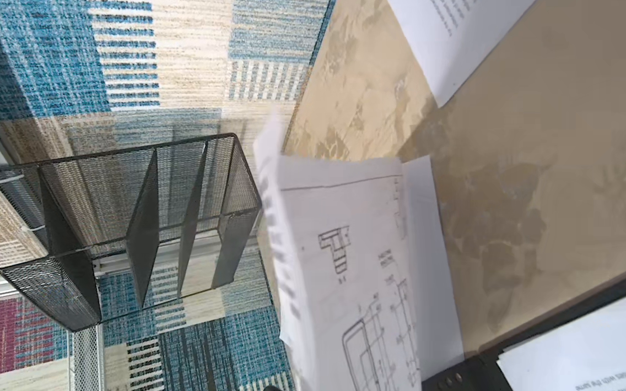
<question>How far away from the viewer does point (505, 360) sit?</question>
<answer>257 millimetres</answer>
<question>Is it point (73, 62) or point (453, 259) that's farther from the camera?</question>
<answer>point (73, 62)</answer>
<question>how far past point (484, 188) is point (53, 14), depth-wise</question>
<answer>103 millimetres</answer>
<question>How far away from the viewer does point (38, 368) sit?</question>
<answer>692 millimetres</answer>
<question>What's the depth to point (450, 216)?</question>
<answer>294 millimetres</answer>
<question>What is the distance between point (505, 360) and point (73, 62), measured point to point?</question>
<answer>496 millimetres</answer>
